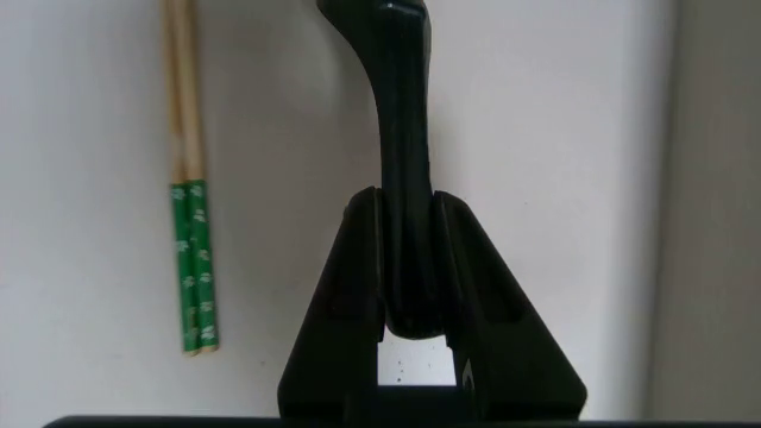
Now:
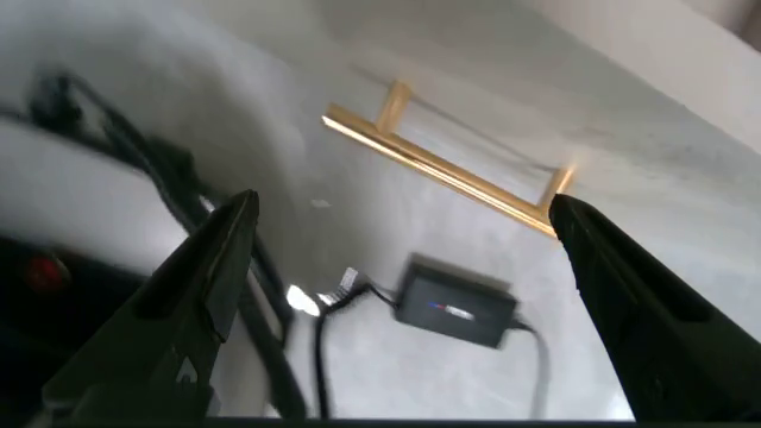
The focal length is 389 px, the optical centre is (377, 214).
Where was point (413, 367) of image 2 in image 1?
out of view
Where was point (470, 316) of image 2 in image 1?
out of view
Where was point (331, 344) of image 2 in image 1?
out of view
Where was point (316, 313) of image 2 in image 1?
out of view
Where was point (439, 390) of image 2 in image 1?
out of view
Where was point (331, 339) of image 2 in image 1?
out of view
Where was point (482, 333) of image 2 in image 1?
out of view
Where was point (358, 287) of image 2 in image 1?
out of view
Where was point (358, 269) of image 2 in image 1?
out of view
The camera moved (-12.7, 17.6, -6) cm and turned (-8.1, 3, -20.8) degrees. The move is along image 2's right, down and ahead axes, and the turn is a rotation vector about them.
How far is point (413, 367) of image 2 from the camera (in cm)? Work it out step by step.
Match in image 1: out of view, so can't triangulate
Depth ≈ 76.7 cm
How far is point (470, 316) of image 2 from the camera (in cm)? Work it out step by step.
Match in image 1: out of view, so can't triangulate
Depth ≈ 71.5 cm
